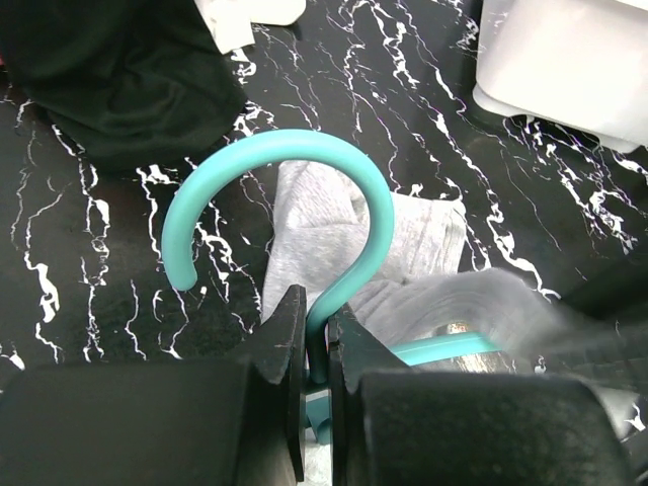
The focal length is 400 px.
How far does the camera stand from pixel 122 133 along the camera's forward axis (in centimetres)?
36.8

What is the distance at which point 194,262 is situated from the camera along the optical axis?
350 mm

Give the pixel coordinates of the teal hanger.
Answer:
(294, 147)

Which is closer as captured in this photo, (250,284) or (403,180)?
(250,284)

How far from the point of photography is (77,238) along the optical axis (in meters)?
0.34

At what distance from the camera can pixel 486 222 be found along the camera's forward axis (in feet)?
1.35

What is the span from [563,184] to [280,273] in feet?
1.15

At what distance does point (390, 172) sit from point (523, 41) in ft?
0.59

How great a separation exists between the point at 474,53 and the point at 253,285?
425 mm

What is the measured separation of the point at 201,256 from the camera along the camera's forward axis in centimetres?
35.4

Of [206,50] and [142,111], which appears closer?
[142,111]

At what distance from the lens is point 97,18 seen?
324mm

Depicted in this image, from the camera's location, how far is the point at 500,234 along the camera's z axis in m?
0.41

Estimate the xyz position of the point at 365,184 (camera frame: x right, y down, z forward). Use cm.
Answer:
(1.0, -1.5, 9.7)

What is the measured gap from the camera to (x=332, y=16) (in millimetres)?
508

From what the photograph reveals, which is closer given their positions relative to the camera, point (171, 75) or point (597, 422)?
point (597, 422)

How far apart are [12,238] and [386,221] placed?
1.207ft

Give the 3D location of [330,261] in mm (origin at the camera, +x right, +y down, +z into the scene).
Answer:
(4, 12, 308)
